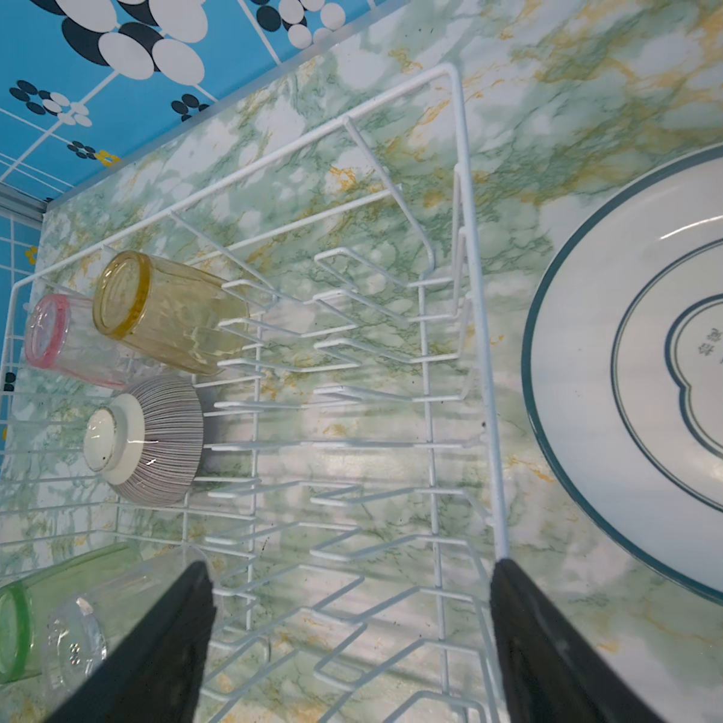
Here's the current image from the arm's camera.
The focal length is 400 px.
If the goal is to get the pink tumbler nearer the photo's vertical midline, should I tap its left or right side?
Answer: left
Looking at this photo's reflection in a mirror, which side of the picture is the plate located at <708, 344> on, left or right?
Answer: left
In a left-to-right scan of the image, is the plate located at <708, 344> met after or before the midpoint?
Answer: after
